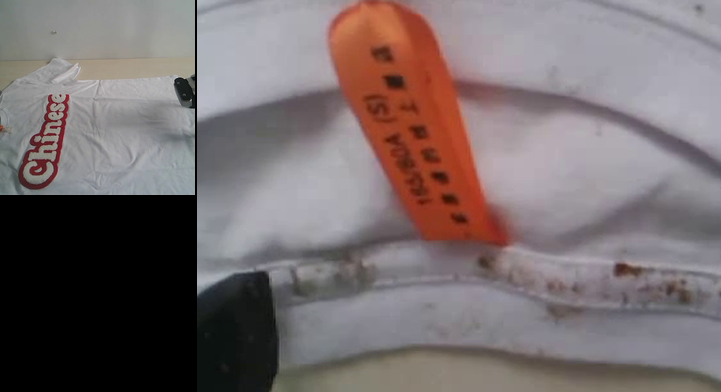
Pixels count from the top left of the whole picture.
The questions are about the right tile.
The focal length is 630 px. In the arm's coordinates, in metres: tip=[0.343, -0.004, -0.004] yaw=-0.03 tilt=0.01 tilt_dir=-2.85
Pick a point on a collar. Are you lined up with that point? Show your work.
Collar: pixel (653, 308)
Where the gripper would land: (530, 287)
Gap right in the image ≈ 0.025 m
Gap up in the image ≈ -0.005 m
Image right, in the arm's axes = (cos(yaw), sin(yaw)) = (cos(-0.03), sin(-0.03)) = (1.000, -0.030)
Image up, in the arm's axes = (-sin(yaw), cos(yaw)) = (0.030, 1.000)
Move = gap right × image right + gap up × image up = 0.025 × (1.000, -0.030) + (-0.005) × (0.030, 1.000) = (0.025, -0.006) m
Target = tip + move = (0.343, -0.004) + (0.025, -0.006) = (0.368, -0.010) m
Length of the move = √(0.025² + (-0.006)²) = 0.026 m
Lined up (within 0.02 m)? 0.026 ≥ 0.02, so no
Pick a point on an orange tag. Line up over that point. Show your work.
Orange tag: pixel (415, 127)
Where the gripper would land: (530, 287)
Gap right in the image ≈ -0.020 m
Gap up in the image ≈ 0.037 m
Image right, in the arm's axes = (cos(yaw), sin(yaw)) = (cos(-0.03), sin(-0.03)) = (1.000, -0.030)
Image up, in the arm's axes = (-sin(yaw), cos(yaw)) = (0.030, 1.000)
Move = gap right × image right + gap up × image up = -0.020 × (1.000, -0.030) + 0.037 × (0.030, 1.000) = (-0.019, 0.038) m
Target = tip + move = (0.343, -0.004) + (-0.019, 0.038) = (0.324, 0.034) m
Length of the move = √((-0.019)² + 0.038²) = 0.042 m
Already lined up (within 0.02 m)? 0.042 ≥ 0.02, so no
